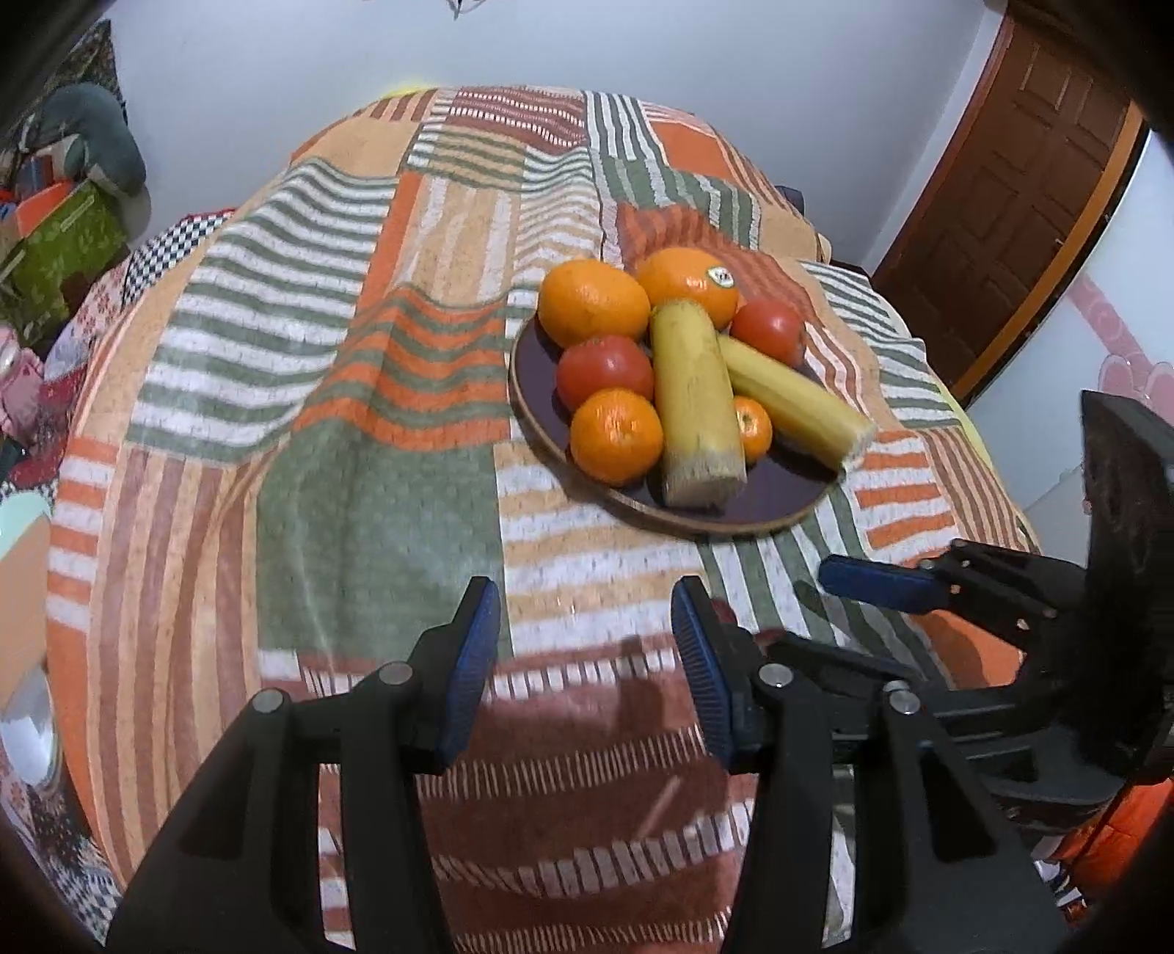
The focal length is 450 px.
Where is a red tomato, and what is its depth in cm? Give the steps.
Location: (593, 365)
Endpoints: (556, 378), (650, 364)
Size in pixels = sqrt((650 - 556)**2 + (378 - 364)**2) = 95 px
True size ~ 4.3 cm
Distance = focal length * true size / size in pixels = 450 * 4.3 / 95 = 20.4 cm
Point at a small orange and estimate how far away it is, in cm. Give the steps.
Location: (617, 435)
Endpoints: (582, 469), (649, 402)
Size in pixels = sqrt((649 - 582)**2 + (469 - 402)**2) = 95 px
True size ~ 3.8 cm
Distance = focal length * true size / size in pixels = 450 * 3.8 / 95 = 18.0 cm
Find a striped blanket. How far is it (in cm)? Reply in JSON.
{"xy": [299, 459], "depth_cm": 16.1}
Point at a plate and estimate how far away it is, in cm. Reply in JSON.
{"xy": [789, 481], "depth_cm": 21.4}
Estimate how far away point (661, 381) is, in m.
0.195
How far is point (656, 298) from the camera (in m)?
0.246
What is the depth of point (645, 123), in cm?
50.7
